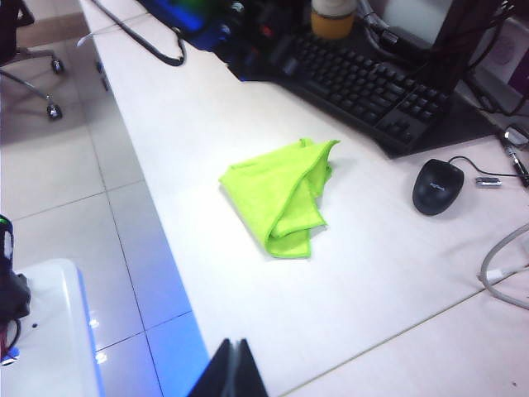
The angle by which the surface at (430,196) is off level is 33 degrees.
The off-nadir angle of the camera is 38 degrees.
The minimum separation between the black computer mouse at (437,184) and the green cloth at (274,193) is 0.121 metres.
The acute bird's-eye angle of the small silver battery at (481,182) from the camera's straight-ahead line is 89 degrees.
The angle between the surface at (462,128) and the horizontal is 9 degrees.
